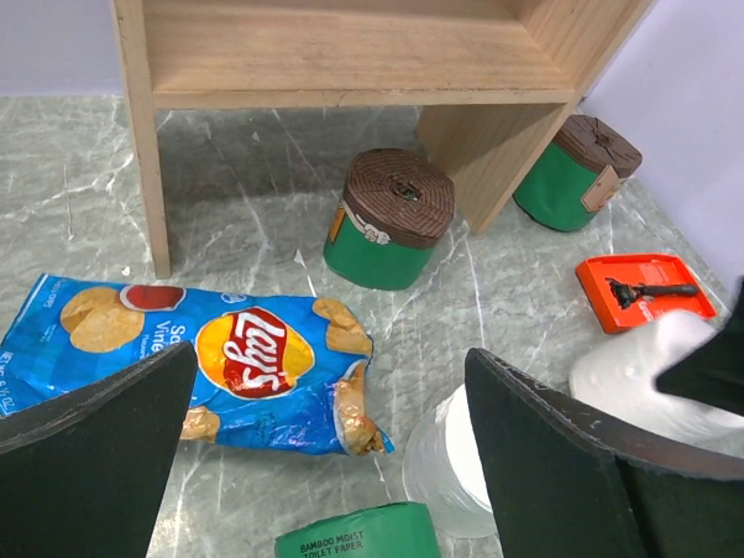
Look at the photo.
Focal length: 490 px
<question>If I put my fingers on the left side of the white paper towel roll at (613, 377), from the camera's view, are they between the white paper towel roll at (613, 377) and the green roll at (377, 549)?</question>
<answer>Yes.</answer>
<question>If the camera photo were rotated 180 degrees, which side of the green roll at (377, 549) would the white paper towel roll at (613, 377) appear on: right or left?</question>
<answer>Left.</answer>
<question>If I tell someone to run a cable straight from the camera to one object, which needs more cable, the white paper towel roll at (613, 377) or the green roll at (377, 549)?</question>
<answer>The white paper towel roll.</answer>
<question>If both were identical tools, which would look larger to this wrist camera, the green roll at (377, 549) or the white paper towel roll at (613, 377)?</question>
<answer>The green roll.</answer>
